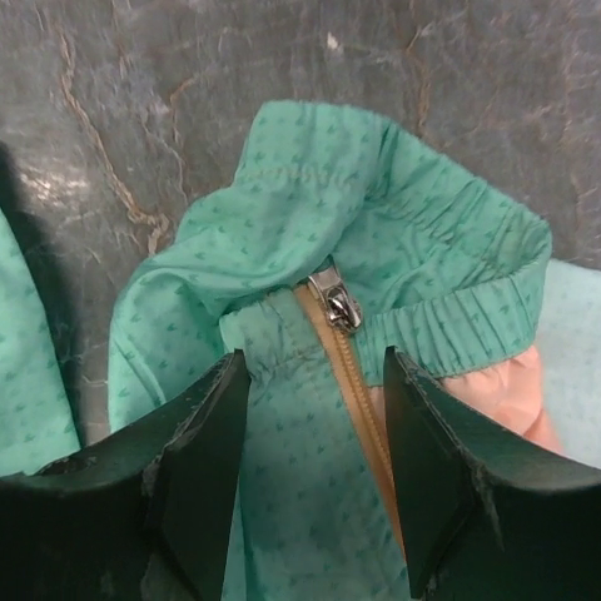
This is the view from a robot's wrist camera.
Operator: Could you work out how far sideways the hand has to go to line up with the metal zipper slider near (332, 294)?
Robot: 0.5 centimetres right.
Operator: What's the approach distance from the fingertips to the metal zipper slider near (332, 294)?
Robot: 1.6 centimetres.
